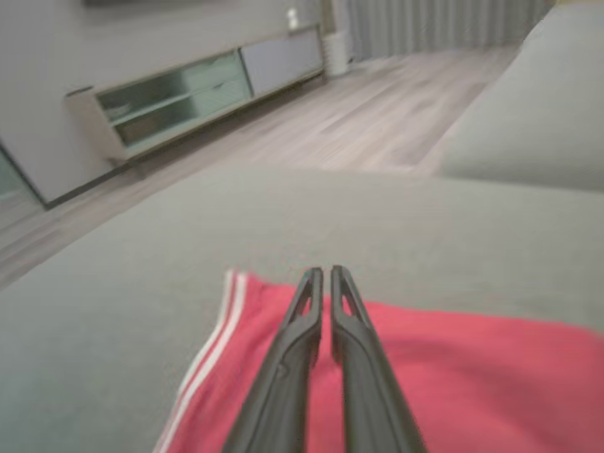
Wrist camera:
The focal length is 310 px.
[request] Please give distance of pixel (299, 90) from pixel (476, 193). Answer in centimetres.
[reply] 305.6
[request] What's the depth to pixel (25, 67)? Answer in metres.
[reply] 1.669
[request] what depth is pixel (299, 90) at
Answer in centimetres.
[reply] 308.5
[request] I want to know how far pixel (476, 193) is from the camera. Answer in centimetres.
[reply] 31.1
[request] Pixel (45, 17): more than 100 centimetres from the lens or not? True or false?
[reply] true
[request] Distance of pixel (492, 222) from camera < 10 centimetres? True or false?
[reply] false
